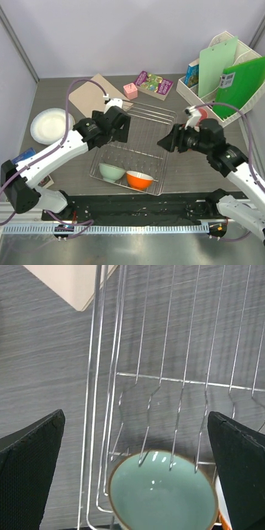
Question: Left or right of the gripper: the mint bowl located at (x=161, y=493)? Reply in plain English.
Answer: Right!

